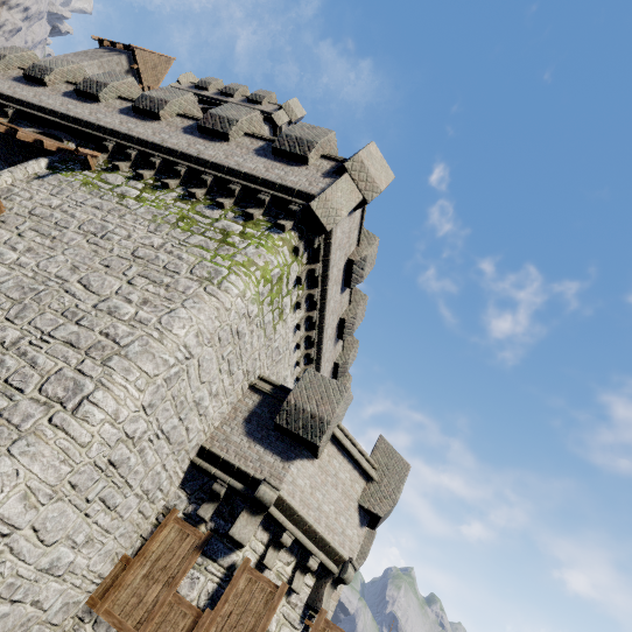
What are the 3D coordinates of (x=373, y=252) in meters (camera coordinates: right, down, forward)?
(2.19, -2.39, 14.02)

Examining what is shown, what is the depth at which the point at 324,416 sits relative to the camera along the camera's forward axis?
9496mm

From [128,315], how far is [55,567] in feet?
14.8

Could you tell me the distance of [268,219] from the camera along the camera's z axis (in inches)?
405

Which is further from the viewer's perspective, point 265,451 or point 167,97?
point 167,97

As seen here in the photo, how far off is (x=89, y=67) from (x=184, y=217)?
26.3 m

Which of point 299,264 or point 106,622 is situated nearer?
point 106,622

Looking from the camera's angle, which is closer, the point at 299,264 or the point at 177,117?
the point at 299,264

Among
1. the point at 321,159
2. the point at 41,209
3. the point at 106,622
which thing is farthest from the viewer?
the point at 321,159

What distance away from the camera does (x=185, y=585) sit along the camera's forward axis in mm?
7872

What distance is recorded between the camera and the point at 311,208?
9.98 m

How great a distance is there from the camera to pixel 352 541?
9964 mm

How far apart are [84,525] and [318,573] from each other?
597cm

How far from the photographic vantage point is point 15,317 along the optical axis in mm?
7433

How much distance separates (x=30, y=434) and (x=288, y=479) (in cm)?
544

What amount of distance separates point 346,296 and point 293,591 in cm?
979

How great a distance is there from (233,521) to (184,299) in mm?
5320

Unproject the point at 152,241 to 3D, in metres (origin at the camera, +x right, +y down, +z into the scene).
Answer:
(-4.02, -1.82, 9.34)

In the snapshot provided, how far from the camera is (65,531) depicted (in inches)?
249

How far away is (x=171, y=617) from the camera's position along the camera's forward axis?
24.6 feet

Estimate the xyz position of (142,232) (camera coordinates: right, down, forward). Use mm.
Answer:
(-4361, -2102, 9597)

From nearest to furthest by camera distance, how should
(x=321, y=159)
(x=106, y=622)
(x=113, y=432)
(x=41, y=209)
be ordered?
(x=113, y=432) < (x=106, y=622) < (x=41, y=209) < (x=321, y=159)

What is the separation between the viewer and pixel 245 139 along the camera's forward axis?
1278 centimetres
